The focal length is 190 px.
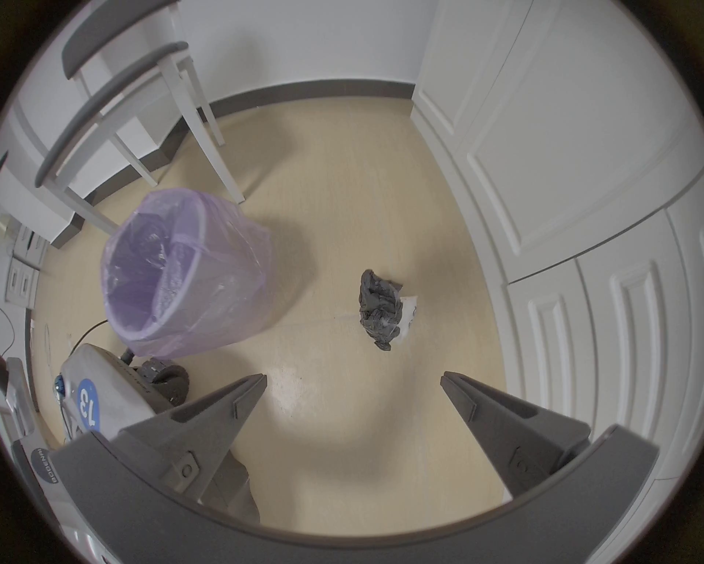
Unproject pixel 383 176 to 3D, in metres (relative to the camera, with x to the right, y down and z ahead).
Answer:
(0.096, -0.320, 0.530)

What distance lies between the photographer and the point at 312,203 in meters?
0.486

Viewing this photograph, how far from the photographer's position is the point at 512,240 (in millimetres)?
335

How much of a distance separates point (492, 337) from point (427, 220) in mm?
359

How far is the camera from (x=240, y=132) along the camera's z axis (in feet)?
1.899

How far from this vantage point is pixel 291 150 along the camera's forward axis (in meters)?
0.547

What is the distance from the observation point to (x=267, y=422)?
33.4cm

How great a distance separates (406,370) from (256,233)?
15.57 inches

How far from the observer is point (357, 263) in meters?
0.445

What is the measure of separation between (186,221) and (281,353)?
303 mm

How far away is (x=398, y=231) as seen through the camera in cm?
47.7

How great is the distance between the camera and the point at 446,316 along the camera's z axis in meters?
0.424

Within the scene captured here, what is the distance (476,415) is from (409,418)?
390 mm

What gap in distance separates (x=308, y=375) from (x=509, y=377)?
496 millimetres

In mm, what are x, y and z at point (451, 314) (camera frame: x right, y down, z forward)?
(243, 77, 427)

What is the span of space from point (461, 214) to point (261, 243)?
0.547 meters

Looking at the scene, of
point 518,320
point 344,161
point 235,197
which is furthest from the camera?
point 344,161

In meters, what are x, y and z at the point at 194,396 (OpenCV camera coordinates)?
(-0.377, 0.274, 0.330)

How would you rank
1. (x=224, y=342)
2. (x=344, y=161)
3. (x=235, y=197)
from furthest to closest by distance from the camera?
(x=344, y=161)
(x=235, y=197)
(x=224, y=342)

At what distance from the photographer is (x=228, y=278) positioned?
20.9 centimetres

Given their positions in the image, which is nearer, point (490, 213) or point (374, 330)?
point (374, 330)

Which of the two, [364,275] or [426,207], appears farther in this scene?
[426,207]

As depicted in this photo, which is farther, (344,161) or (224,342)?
(344,161)
